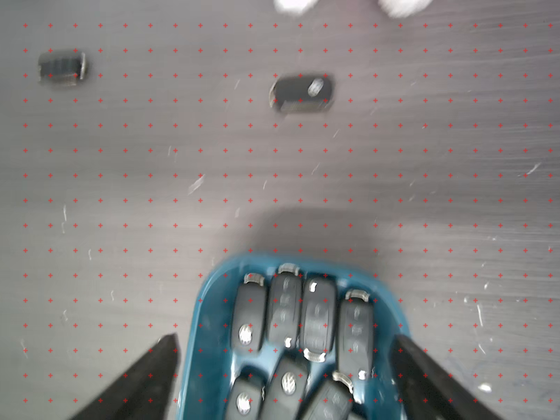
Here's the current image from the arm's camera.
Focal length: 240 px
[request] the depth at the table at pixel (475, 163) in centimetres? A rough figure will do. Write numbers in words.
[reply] Twenty-two centimetres
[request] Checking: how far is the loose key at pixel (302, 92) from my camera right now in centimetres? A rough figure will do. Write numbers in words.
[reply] Twenty-five centimetres
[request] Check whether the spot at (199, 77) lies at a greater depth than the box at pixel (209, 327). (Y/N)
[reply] Y
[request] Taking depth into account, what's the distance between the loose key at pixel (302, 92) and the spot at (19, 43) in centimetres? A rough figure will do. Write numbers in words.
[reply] Forty-eight centimetres
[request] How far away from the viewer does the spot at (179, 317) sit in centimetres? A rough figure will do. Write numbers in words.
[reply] Twenty-seven centimetres
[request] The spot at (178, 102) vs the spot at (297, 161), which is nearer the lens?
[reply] The spot at (297, 161)
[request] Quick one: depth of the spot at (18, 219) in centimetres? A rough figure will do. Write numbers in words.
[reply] Thirty-five centimetres
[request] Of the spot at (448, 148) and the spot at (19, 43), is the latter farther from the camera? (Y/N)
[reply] Y
